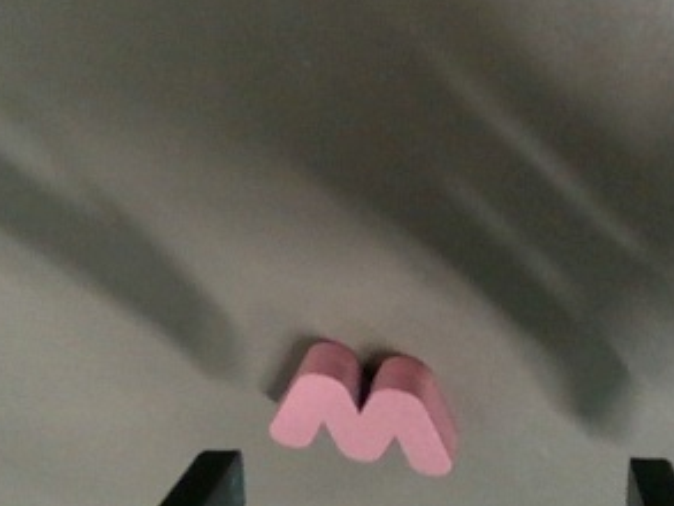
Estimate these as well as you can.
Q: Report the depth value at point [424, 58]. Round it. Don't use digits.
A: twelve centimetres
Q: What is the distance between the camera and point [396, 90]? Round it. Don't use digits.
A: thirteen centimetres
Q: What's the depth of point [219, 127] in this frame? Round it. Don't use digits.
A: fourteen centimetres
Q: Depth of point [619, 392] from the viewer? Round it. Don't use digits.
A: fifteen centimetres
